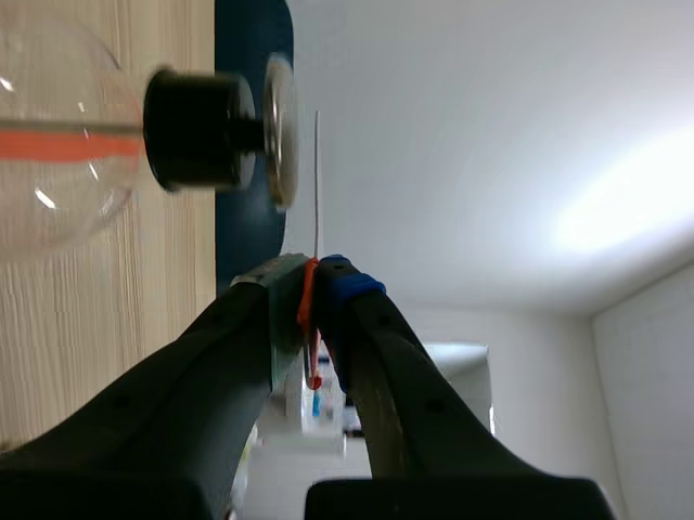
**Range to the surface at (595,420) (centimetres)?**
239.8 centimetres

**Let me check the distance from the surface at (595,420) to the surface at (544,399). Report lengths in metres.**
0.299 metres

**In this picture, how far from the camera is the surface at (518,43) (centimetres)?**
100.0 centimetres

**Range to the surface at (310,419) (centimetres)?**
230.3 centimetres

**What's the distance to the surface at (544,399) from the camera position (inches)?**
96.5 inches

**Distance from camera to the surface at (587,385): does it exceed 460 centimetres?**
no

